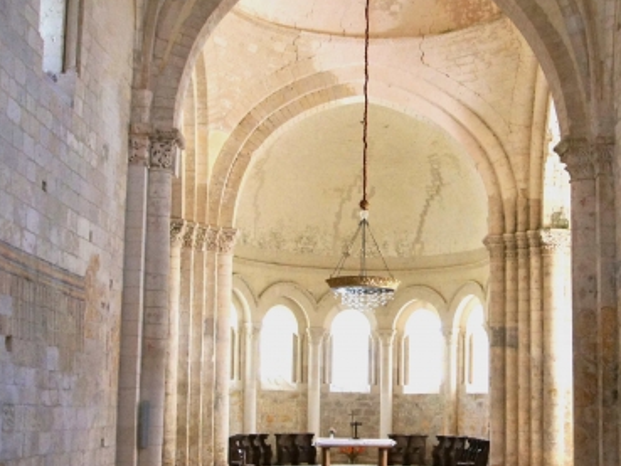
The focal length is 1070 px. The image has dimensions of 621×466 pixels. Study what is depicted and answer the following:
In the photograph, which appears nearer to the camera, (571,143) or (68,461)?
(68,461)

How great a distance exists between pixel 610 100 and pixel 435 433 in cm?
1654

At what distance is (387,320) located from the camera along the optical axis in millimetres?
30771

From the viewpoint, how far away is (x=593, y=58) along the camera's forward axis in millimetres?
15826

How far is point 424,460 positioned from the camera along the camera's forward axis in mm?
29311

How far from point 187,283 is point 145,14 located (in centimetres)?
890

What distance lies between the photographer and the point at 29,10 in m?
11.0

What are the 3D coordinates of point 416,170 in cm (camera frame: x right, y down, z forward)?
(299, -175, 3007)

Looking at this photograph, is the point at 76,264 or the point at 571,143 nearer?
the point at 76,264

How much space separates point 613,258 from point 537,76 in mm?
9147

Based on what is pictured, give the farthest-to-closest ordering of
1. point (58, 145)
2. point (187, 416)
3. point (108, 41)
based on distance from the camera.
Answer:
point (187, 416) → point (108, 41) → point (58, 145)

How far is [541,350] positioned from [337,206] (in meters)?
9.68

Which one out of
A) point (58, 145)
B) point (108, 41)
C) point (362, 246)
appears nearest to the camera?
point (58, 145)

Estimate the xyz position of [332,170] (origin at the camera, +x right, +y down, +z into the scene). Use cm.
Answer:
(63, -176, 3030)

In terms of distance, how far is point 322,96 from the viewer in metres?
25.1

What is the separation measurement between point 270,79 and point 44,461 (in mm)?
14446

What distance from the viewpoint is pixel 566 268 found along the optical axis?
76.2 ft

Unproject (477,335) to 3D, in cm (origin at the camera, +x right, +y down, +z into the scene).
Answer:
(471, 290, 2998)

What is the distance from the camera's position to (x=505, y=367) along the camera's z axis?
76.2ft

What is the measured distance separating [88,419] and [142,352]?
2418 millimetres

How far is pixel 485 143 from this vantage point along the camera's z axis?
79.7 ft

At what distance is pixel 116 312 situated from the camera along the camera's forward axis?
14.8 meters

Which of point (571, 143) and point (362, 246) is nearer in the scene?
point (571, 143)
